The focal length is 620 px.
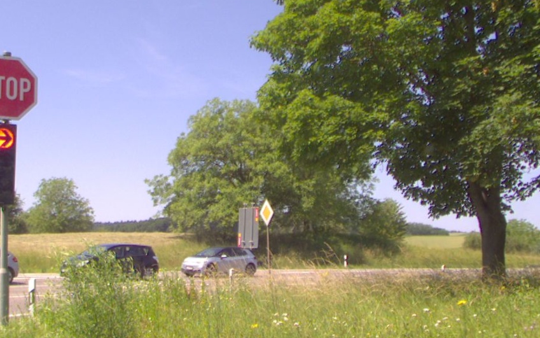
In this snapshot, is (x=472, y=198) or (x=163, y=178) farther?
(x=163, y=178)

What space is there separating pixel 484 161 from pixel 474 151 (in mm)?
376

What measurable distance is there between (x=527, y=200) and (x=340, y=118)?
396 cm

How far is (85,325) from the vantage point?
5998mm

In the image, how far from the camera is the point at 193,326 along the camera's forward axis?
7720 mm

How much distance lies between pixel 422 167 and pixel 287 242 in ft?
130

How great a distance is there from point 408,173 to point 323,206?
49.0 m

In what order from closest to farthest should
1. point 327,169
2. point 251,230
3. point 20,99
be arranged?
point 20,99 → point 327,169 → point 251,230

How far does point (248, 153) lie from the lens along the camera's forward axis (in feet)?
195

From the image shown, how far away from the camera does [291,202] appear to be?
54.4m

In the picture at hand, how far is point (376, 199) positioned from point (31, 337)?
181 feet

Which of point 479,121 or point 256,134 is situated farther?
point 256,134

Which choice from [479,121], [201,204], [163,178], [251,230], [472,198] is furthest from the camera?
[163,178]

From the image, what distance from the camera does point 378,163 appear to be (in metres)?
14.8

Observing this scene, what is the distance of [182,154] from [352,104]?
3994 centimetres

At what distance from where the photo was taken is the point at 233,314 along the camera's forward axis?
27.4 ft

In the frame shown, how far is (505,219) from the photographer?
640 inches

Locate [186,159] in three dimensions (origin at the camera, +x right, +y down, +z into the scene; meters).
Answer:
(-7.41, -0.84, 55.03)

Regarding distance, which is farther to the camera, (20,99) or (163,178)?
(163,178)

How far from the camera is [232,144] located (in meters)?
51.8

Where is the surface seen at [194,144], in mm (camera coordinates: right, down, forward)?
(-6404, -1933, 52537)

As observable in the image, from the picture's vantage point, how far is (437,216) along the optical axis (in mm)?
17011

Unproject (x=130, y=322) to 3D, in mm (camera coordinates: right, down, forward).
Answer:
(-1470, 1544, 6342)
